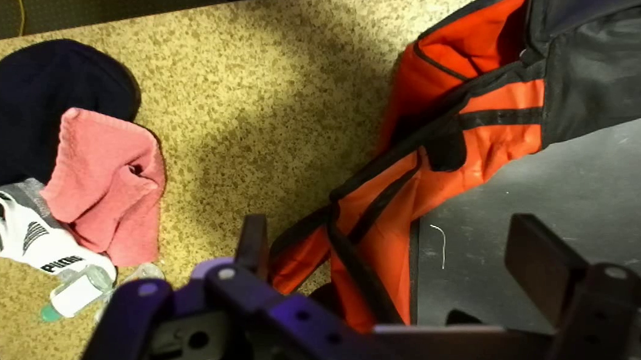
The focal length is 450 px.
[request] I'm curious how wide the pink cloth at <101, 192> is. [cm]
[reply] approx. 11.2 cm
